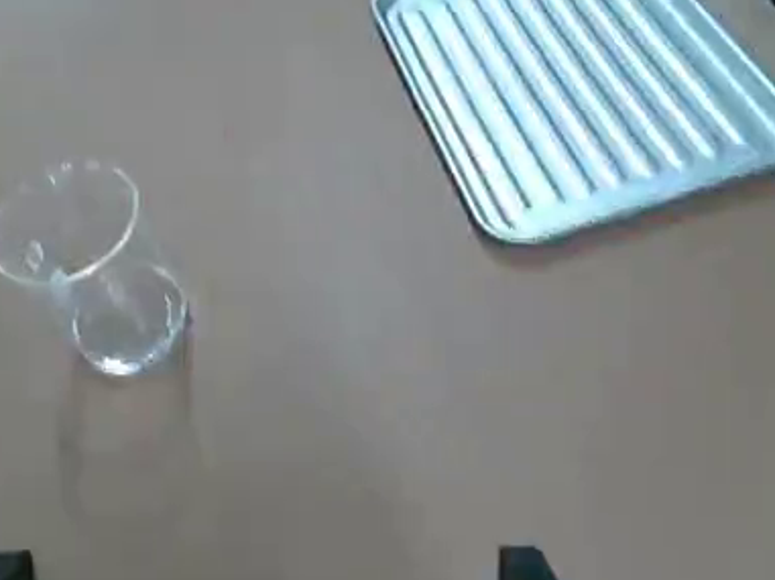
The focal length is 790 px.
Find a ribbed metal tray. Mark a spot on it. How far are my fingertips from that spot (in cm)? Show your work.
Where the fingertips would meet: pixel (274, 552), depth ~ 15.6 cm
Ribbed metal tray: pixel (584, 98), depth ~ 50.2 cm
Forward = object depth - fingertip depth = 50.2 - 15.6 = 34.6 cm
Right of the fingertips ~ 17.9 cm
Down from the fingertips ~ -16.8 cm
Total distance = sqrt(forward**2 + right**2 + down**2) = sqrt(34.6**2 + 17.9**2 + (-16.8)**2) = 42.4 cm
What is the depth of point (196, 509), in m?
0.392
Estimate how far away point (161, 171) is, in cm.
53.4
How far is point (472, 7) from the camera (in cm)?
56.9
